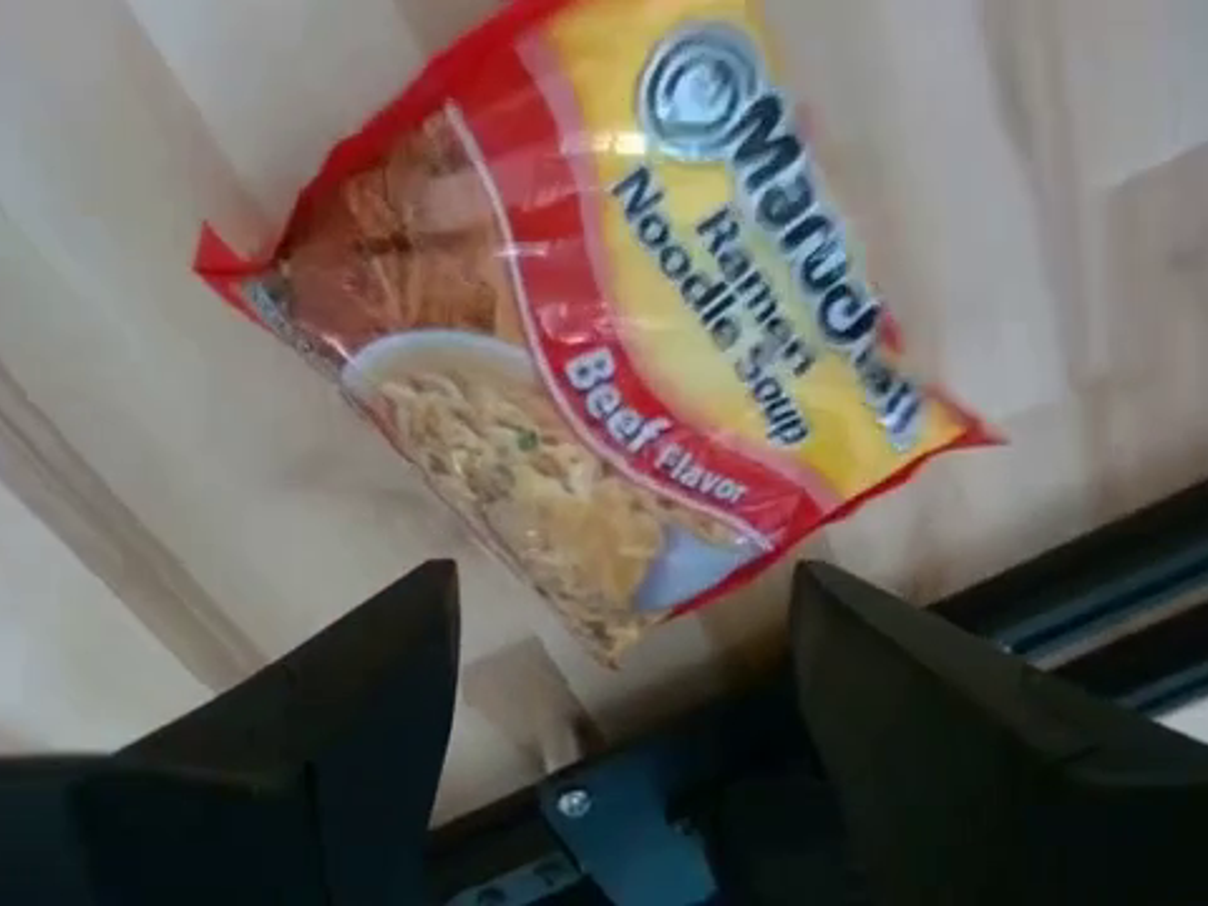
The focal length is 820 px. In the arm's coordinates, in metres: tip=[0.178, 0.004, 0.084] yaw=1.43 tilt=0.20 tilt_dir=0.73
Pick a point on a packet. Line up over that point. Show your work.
Packet: at (557, 275)
Where the gripper would land: (557, 410)
Offset right in the picture ≈ -0.001 m
Offset up in the picture ≈ 0.026 m
Picture right, in the arm's axes = (cos(yaw), sin(yaw)) = (cos(1.43), sin(1.43)) = (0.140, 0.990)
Picture up, in the arm's axes = (-sin(yaw), cos(yaw)) = (-0.990, 0.140)
Move = offset right * picture right + offset up * picture up = -0.001 * (0.140, 0.990) + 0.026 * (-0.990, 0.140) = (-0.026, 0.003) m
Goal = tip + move = (0.178, 0.004) + (-0.026, 0.003) = (0.152, 0.007) m
Distance to move = sqrt((-0.026)^2 + 0.003^2) = 0.026 m
Already lined up (within 0.02 m)? 0.026 >= 0.02, so no
